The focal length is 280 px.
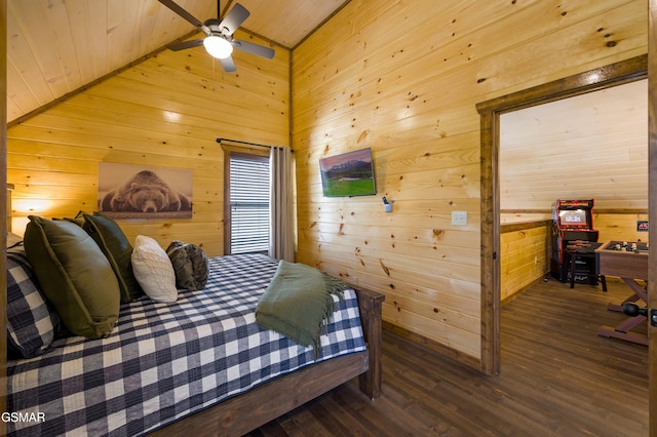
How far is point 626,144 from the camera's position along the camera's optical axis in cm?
327

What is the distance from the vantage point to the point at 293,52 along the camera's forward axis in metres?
4.12

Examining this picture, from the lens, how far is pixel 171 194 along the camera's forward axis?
3.18 meters

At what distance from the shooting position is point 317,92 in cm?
365

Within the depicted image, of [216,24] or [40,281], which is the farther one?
[216,24]

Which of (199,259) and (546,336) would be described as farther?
(546,336)

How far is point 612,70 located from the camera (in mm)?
1535

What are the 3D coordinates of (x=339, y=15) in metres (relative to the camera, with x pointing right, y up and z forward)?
(0.13, 2.45, 3.35)

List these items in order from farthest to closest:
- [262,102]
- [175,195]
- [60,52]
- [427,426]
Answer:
[262,102] > [175,195] > [60,52] > [427,426]

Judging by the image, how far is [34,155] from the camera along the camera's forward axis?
2553mm

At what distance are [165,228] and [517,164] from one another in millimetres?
5052

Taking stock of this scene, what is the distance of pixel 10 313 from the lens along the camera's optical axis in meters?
1.01

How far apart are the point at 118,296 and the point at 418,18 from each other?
3056 mm

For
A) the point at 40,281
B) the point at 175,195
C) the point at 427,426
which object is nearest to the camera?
the point at 40,281

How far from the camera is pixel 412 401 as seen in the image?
70.2 inches

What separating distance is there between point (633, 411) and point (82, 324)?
2971mm

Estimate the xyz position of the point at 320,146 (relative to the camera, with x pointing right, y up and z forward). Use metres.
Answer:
(-0.10, 0.94, 3.61)

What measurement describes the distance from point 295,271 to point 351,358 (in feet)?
2.26

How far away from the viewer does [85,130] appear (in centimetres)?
275

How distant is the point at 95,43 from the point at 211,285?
2119mm

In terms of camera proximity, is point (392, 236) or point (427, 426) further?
point (392, 236)

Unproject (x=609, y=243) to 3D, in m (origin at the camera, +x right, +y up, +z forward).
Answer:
(3.18, -0.29, 3.15)

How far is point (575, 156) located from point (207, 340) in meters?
4.82
